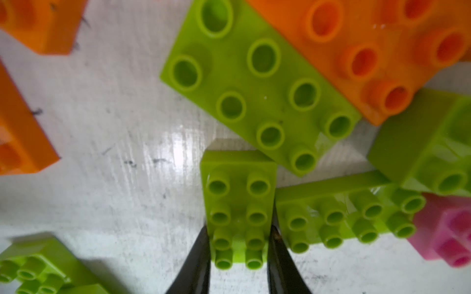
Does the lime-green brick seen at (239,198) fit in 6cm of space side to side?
yes
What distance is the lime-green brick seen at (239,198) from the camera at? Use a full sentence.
From where the picture was taken, the lime-green brick seen at (239,198) is about 7.7cm away.
